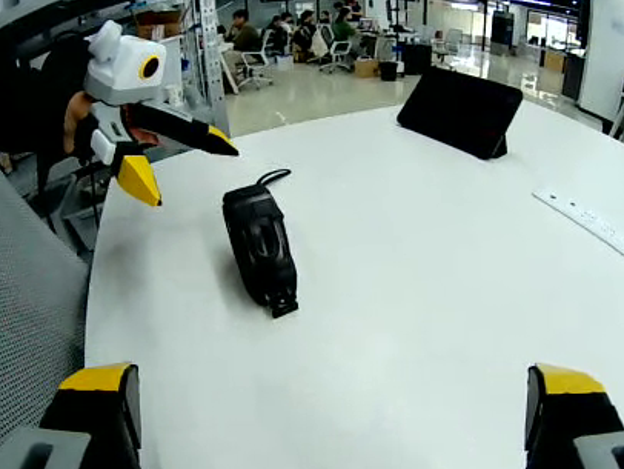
If I'm looking through this camera, how far away is the surface at [546, 359] (mm)? Format: JSON Answer: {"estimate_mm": 201}
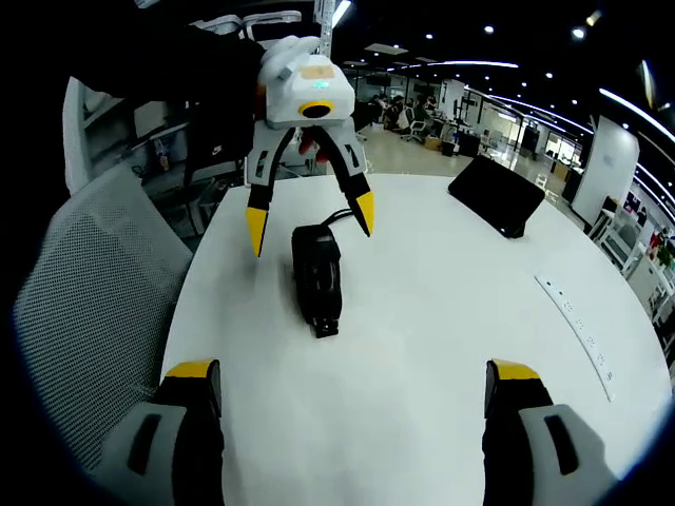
If I'm looking through this camera, how far away is the surface at [460, 332] (mm)? Format: JSON Answer: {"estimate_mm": 228}
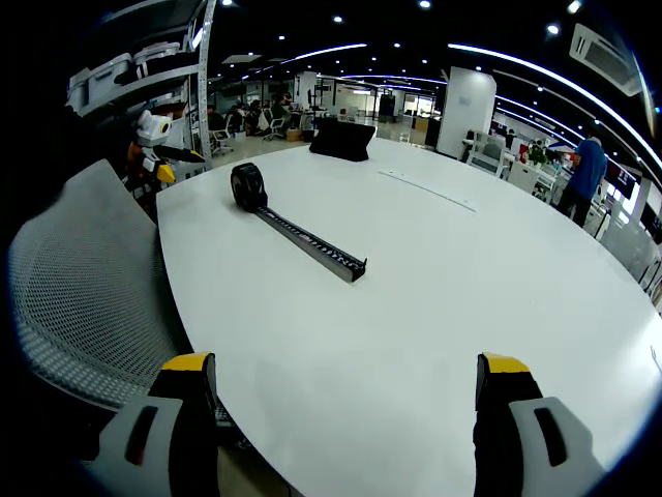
If I'm looking through this camera, how far away is the surface at [467, 106] (mm)? Format: JSON Answer: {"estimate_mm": 4002}
